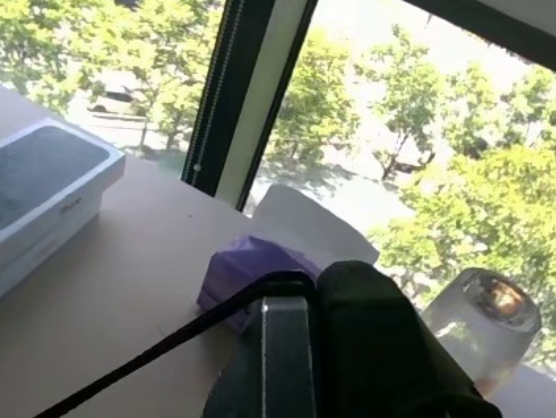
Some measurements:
1. In terms of distance to the camera, which is greater: the spot at x=278, y=58 or the spot at x=331, y=360? Reply in plain English.
Looking at the spot at x=278, y=58 and the spot at x=331, y=360, the one further back is the spot at x=278, y=58.
2. Is it the spot at x=279, y=44 or the spot at x=186, y=216 that's closer to the camera? Reply in plain English.
Of the spot at x=186, y=216 and the spot at x=279, y=44, the one nearer the lens is the spot at x=186, y=216.
3. Which object has the greater depth, the spot at x=327, y=355 or the spot at x=158, y=280? Reply in plain English.
Comparing the spot at x=327, y=355 with the spot at x=158, y=280, the object at greater depth is the spot at x=158, y=280.
4. From where this photo was taken, how far away is the spot at x=486, y=12 in millimeters? Reply in plain English.
The picture puts the spot at x=486, y=12 at a depth of 560 mm.
5. What's the as-the-crow-flies distance from the spot at x=278, y=58 to the spot at x=186, y=216 in millimeters? Reply in plain English.
The direct distance between the spot at x=278, y=58 and the spot at x=186, y=216 works out to 359 mm.
6. Roughly how far is the spot at x=279, y=44 from the spot at x=486, y=12 in the actual scene in millimeters? Reply in plain English.
Measured point to point, the spot at x=279, y=44 and the spot at x=486, y=12 are 301 mm apart.
